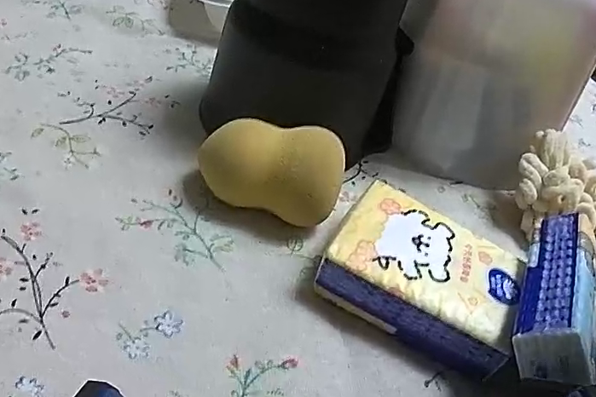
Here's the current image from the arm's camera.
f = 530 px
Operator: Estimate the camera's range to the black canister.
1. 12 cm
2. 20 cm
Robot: 2. 20 cm
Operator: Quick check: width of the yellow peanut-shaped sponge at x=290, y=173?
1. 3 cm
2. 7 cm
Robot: 1. 3 cm
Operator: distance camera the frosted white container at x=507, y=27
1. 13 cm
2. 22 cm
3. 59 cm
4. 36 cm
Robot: 2. 22 cm
